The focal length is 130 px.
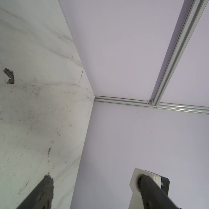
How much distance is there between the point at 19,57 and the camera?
0.286m

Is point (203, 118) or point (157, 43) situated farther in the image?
point (203, 118)

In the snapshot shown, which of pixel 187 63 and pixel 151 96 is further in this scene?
pixel 151 96

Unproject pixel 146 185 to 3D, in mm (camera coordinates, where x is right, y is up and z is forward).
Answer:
(27, -50, 89)

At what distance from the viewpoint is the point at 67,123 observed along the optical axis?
1.763 ft

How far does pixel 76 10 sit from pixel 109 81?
1.240ft

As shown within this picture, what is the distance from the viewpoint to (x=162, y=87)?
68.0 cm

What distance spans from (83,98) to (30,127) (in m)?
0.369

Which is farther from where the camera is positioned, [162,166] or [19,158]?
[162,166]

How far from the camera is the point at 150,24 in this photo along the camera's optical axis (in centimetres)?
44.4

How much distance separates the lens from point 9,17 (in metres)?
0.254

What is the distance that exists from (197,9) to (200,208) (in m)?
0.785

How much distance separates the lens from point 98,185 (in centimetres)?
74.0

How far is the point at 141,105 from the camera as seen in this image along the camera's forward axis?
0.874m

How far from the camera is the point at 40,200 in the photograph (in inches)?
2.80

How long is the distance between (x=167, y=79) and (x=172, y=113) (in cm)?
30.7

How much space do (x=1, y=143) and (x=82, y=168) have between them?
1.966 feet

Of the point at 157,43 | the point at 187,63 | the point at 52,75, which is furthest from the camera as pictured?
the point at 187,63

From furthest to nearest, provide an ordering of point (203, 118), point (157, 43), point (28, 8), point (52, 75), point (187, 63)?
1. point (203, 118)
2. point (187, 63)
3. point (157, 43)
4. point (52, 75)
5. point (28, 8)

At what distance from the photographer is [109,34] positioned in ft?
1.629

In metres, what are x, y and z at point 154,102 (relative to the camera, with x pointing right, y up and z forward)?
(0.296, 0.011, 0.808)

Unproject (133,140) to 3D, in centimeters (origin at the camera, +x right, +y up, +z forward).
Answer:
(17.1, -20.4, 80.9)
